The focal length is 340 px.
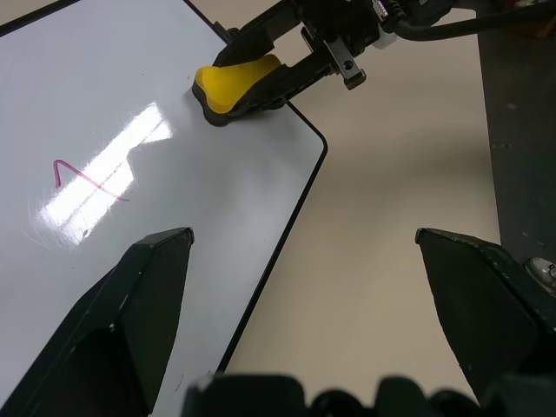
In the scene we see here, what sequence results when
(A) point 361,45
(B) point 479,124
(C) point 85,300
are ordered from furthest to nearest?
(B) point 479,124 → (A) point 361,45 → (C) point 85,300

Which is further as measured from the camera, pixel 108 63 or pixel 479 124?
pixel 479 124

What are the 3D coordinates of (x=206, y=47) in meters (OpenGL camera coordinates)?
(-0.053, 0.120, -0.251)

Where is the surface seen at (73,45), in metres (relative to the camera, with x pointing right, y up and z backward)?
(-0.115, 0.093, -0.191)

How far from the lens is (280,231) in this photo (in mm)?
240

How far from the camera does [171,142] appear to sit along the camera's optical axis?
208 millimetres

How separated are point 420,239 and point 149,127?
0.544 feet

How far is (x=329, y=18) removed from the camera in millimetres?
196

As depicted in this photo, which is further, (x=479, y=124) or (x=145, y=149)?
(x=479, y=124)

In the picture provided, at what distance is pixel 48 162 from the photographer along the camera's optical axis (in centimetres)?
16.3

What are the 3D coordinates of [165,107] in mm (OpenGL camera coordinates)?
(-71, 64, -214)

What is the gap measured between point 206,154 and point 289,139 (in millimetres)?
79

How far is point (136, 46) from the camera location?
0.709 ft

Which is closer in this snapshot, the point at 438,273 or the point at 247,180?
the point at 438,273

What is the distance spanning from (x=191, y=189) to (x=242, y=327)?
0.286ft

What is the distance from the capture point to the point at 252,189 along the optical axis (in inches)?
9.28

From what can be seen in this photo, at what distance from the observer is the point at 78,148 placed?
0.174 m

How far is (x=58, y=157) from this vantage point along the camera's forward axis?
0.167 metres

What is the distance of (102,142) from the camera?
7.19 inches

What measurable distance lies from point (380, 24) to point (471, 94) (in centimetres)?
26.8

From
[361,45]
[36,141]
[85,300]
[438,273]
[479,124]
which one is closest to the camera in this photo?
[85,300]

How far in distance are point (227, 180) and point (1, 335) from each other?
0.138 m

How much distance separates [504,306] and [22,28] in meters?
0.239
